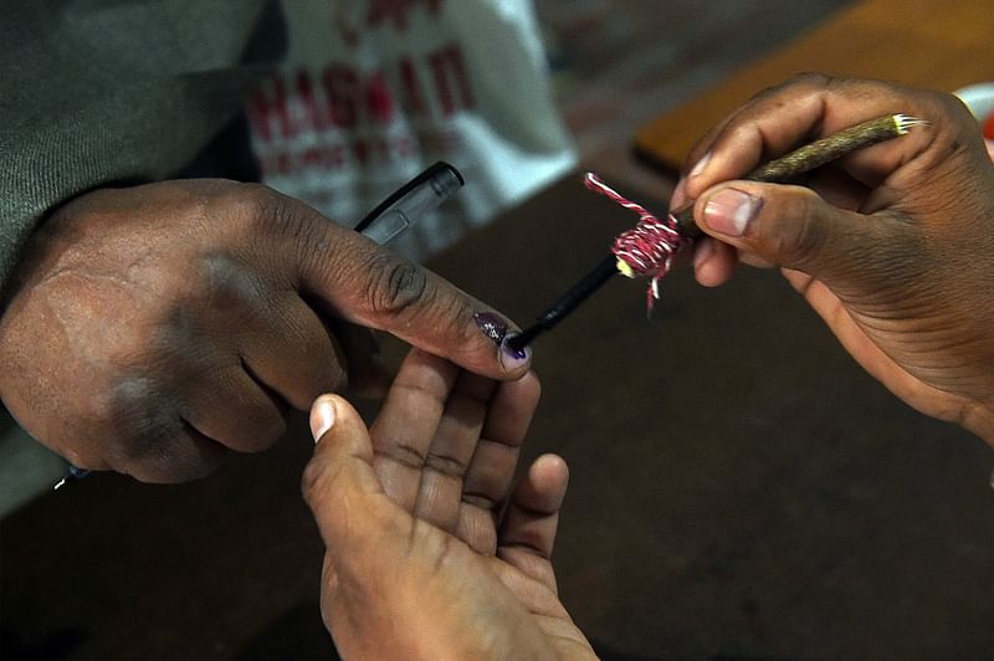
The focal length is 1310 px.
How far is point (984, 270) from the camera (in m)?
0.36
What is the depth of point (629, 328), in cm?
47.8
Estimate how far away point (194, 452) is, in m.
0.37
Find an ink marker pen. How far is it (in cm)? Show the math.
Pixel: (385, 225)
Edges: (57, 486), (456, 169)
Size in the image = √((456 − 57)² + (486 − 169)²) = 510 px
Real size ≈ 14.6 cm
Depth = focal length × real size ÷ size in the image = 1310 × 14.6 ÷ 510 = 37.5 cm
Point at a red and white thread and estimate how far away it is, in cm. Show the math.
Pixel: (642, 240)
Edges: (593, 173), (665, 276)
Size in the image = √((665 − 593)² + (276 − 173)²) = 126 px
Real size ≈ 3.5 cm
Depth = focal length × real size ÷ size in the image = 1310 × 3.5 ÷ 126 = 36.4 cm
